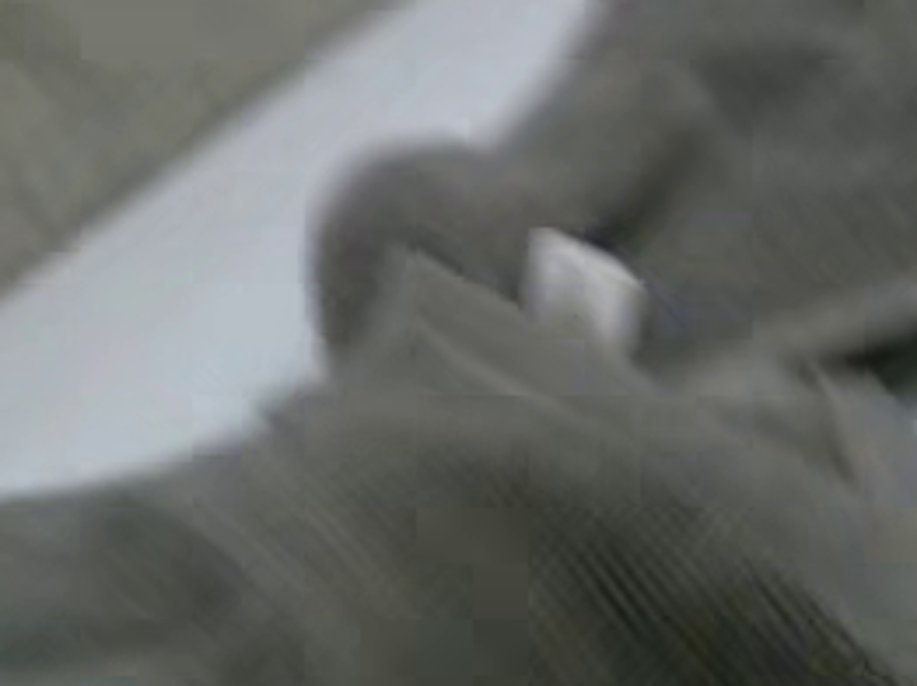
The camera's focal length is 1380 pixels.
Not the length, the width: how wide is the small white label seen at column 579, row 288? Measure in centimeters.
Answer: around 2.0 centimeters
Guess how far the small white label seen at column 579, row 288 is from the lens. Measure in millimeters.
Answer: around 323 millimeters
